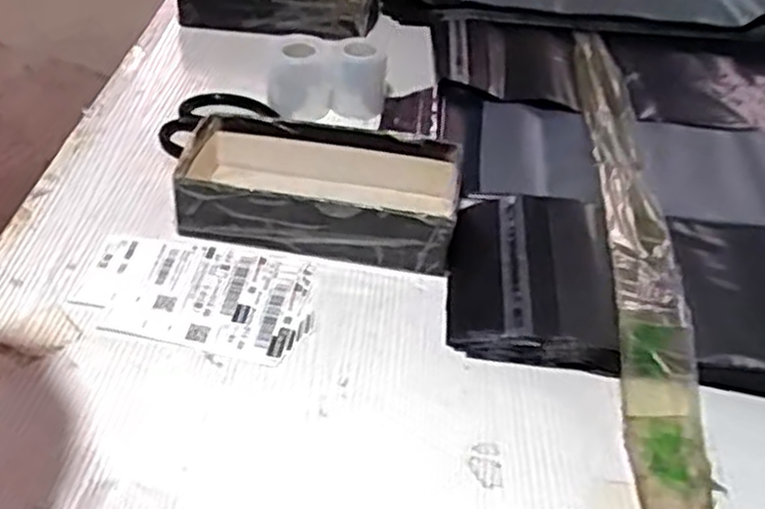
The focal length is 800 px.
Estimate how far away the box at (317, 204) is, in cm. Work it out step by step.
Edges: (174, 168), (456, 211)
Real span ≈ 23.1 cm
Span in pixels = √((456 − 174)² + (211 − 168)²) = 285 px
Distance from the camera = focal length × real span / span in pixels = 800 × 23.1 / 285 = 64.8 cm
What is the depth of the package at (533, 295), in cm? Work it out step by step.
Edges: (535, 196), (535, 365)
Real span ≈ 12.6 cm
Span in pixels = 365 − 196 = 169 px
Distance from the camera = focal length × real span / span in pixels = 800 × 12.6 / 169 = 59.6 cm
